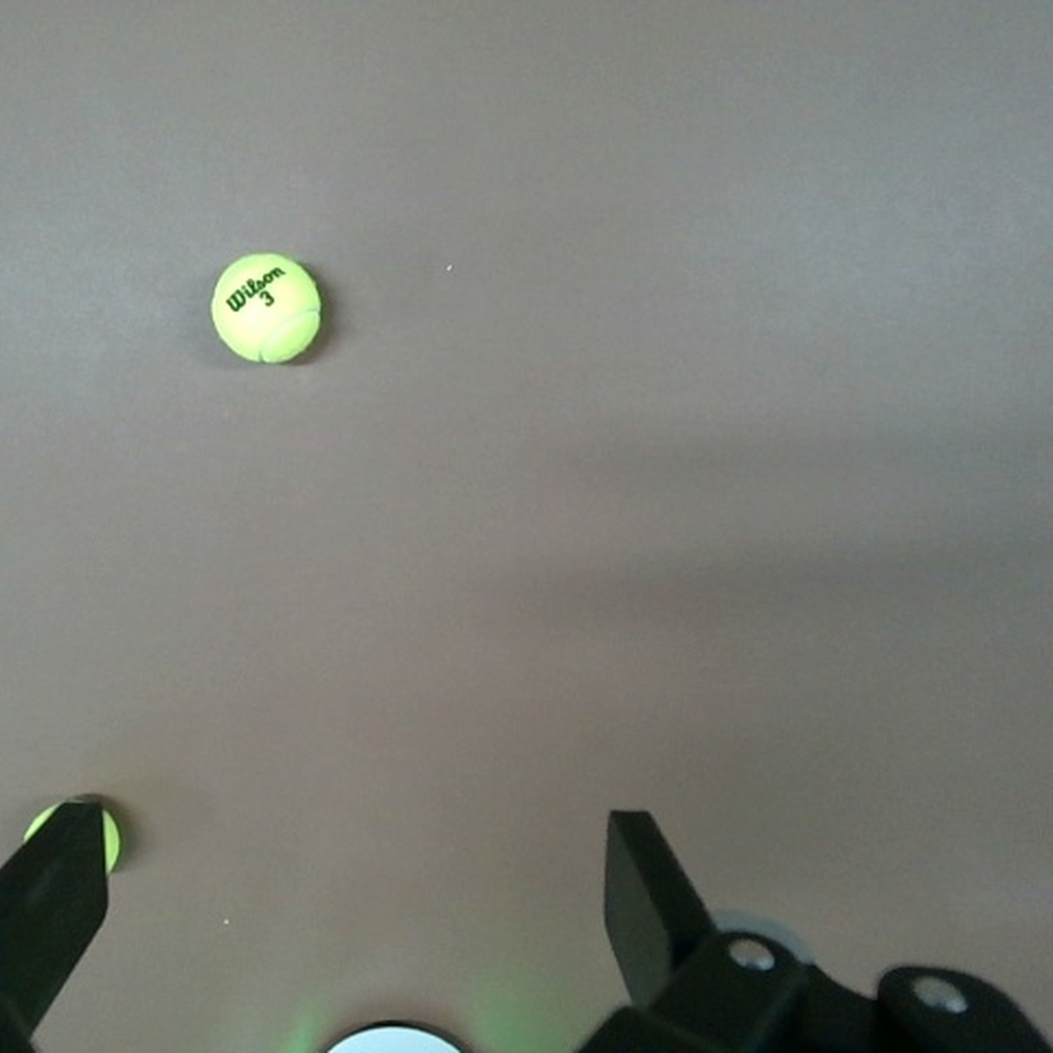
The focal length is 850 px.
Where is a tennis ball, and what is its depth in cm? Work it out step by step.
Location: (264, 295)
Endpoints: (211, 309), (319, 309)
Apparent size = 319 - 211 = 108 px
Physical size ≈ 6.7 cm
Distance = focal length * physical size / apparent size = 850 * 6.7 / 108 = 52.7 cm
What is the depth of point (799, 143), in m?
0.556
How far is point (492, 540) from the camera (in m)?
0.612
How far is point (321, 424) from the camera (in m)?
0.597
